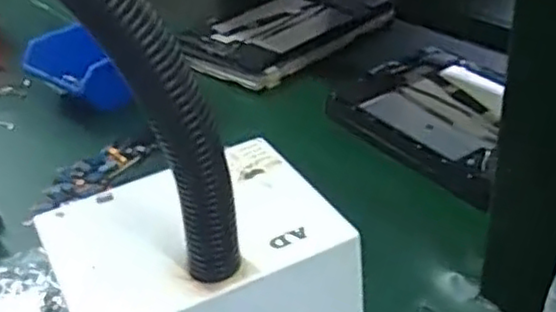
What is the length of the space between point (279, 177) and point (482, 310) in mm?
163

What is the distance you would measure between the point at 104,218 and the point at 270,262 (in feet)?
0.37

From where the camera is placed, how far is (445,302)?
1.510ft

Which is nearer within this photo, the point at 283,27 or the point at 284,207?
the point at 284,207

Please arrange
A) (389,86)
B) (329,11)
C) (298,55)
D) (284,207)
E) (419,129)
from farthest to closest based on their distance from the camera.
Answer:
(329,11) → (298,55) → (389,86) → (419,129) → (284,207)

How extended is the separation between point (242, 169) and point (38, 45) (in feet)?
1.32

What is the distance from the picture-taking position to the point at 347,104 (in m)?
0.69

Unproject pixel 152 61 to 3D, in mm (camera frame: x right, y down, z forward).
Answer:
(-52, -39, 295)

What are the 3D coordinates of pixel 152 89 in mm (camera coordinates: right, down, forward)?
(-54, -28, 302)

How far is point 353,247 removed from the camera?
383mm

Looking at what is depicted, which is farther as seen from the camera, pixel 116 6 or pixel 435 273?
pixel 435 273

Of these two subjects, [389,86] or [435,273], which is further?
[389,86]

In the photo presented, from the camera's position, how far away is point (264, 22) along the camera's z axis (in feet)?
2.83

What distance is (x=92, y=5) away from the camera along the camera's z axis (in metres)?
0.28

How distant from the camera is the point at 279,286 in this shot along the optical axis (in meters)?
0.37

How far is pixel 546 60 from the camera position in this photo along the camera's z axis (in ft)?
1.14

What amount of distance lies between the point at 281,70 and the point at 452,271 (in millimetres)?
359

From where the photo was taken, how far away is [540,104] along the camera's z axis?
1.173ft

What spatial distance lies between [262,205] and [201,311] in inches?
3.12

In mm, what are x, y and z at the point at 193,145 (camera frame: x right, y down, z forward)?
(-38, -5, 319)

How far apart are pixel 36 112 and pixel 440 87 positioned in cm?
43.4

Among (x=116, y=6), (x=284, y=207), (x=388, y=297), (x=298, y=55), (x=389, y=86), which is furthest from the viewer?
(x=298, y=55)

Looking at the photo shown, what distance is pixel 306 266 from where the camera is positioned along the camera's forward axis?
375 millimetres
